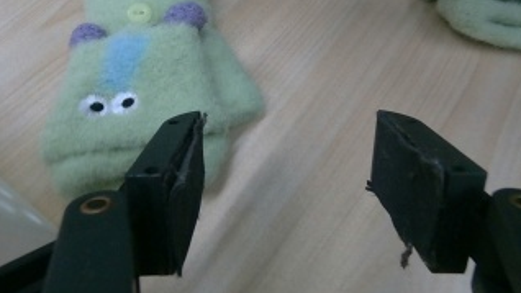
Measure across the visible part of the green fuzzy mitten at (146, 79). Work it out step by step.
True size ≈ 7.5 cm
Opposite edges: (60, 89), (243, 69)
Apparent size = √((243 - 60)² + (89 - 69)²) = 184 px
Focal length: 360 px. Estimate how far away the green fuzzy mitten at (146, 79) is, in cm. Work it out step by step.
Distance from the camera = focal length × true size / apparent size = 360 × 7.5 / 184 = 14.7 cm
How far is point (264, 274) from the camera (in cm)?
12.6
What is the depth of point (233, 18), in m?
0.18
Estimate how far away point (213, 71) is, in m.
0.15
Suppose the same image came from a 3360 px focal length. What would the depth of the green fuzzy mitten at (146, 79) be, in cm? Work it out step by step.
Distance from the camera = focal length × true size / apparent size = 3360 × 7.5 / 184 = 137.0 cm
